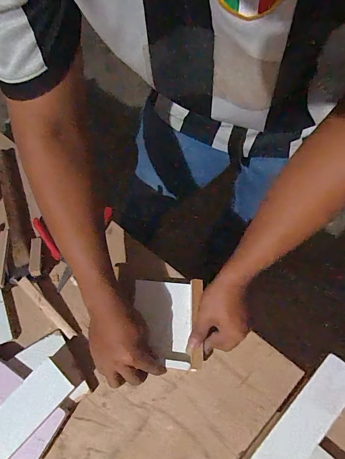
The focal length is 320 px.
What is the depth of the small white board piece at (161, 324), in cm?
53.2
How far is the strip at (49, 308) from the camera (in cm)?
56.8
